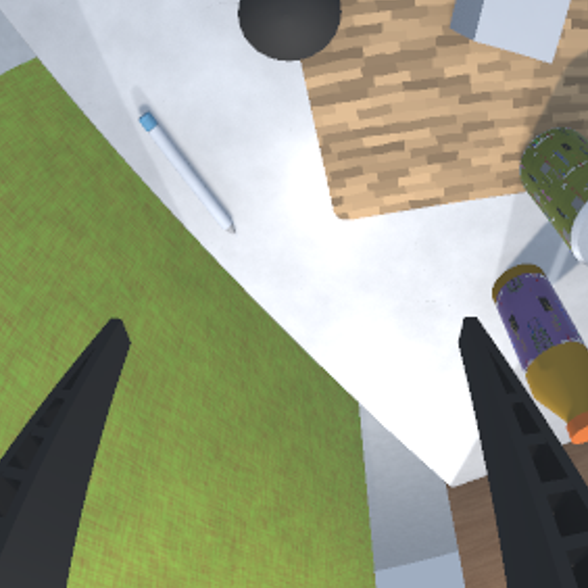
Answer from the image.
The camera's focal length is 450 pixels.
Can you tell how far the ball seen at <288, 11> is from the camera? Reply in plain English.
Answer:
The depth of the ball seen at <288, 11> is 22.3 cm.
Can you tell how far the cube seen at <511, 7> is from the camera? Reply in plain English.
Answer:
The depth of the cube seen at <511, 7> is 21.4 cm.
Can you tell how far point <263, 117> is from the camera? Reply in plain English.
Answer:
The depth of point <263, 117> is 33.3 cm.
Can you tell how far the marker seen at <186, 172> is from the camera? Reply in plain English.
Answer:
The depth of the marker seen at <186, 172> is 35.4 cm.
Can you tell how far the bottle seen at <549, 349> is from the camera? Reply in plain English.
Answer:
The depth of the bottle seen at <549, 349> is 33.7 cm.
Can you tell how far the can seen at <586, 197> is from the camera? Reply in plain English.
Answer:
The depth of the can seen at <586, 197> is 25.2 cm.
